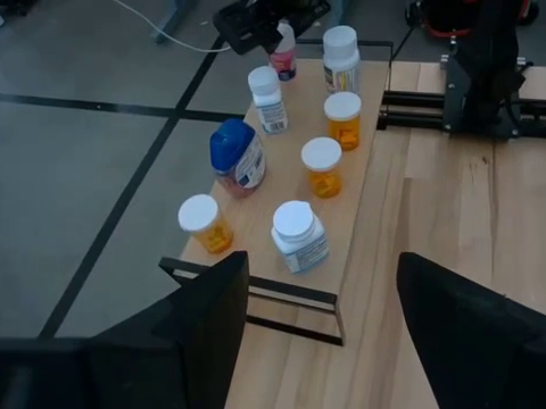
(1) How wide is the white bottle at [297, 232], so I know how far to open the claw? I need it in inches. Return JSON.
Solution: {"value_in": 1.9}
